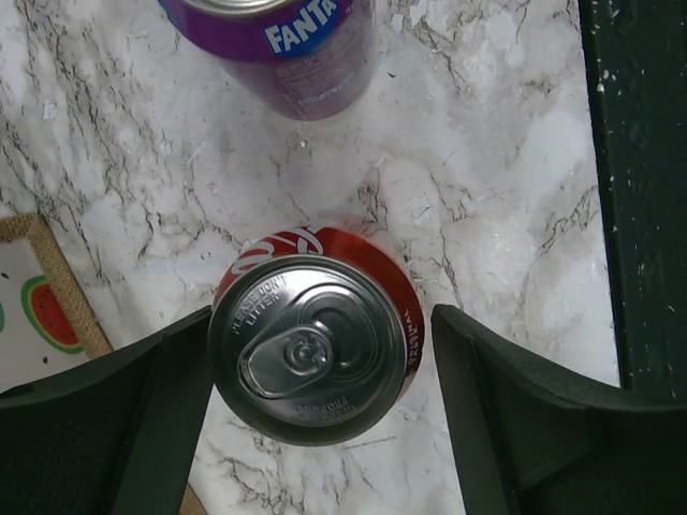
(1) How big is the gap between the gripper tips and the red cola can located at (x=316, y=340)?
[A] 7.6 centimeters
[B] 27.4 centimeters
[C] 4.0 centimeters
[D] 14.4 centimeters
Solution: [C]
